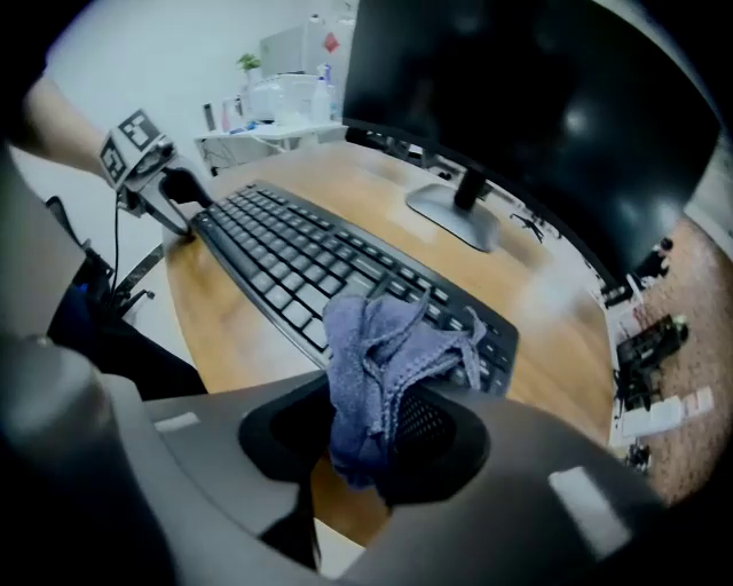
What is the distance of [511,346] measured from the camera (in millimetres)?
140

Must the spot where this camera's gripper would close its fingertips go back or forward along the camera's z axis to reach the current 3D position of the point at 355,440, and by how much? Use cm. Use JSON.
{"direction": "back", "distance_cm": 3.3}

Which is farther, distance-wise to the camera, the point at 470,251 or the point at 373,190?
the point at 373,190

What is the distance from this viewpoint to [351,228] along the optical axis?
0.650 ft

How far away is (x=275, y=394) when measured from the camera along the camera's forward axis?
0.206ft

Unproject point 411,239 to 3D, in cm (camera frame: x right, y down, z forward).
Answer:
(6.2, -6.5, 23.4)

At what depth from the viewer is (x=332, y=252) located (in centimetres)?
17.3

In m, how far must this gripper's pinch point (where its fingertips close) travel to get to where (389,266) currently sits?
0.103

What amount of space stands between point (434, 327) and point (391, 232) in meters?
0.148

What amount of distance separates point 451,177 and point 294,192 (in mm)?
3327

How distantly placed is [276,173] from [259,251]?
0.906ft

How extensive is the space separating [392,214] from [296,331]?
22.4 centimetres

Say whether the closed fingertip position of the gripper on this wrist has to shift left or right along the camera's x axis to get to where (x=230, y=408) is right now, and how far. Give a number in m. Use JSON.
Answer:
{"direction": "left", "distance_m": 0.044}

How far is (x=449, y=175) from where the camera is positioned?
8.457 ft

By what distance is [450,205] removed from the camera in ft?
0.993

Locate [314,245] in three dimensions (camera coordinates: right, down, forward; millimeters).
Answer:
(-55, -43, 174)

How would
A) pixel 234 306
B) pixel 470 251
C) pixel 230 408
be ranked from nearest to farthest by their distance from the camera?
pixel 230 408, pixel 234 306, pixel 470 251

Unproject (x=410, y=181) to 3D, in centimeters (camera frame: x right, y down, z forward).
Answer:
(10.1, -24.5, 36.0)

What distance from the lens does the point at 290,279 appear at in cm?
14.9

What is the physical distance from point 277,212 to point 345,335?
0.628 ft

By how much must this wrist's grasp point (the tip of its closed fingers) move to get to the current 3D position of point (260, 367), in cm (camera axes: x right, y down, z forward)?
(-7.9, 1.3, 1.2)

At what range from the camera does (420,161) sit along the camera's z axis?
1391mm

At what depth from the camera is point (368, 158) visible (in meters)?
0.423

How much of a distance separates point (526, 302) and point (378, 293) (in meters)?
0.230

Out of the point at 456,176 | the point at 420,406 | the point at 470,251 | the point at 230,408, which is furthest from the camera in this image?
the point at 456,176

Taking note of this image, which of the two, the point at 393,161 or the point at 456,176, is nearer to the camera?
the point at 393,161
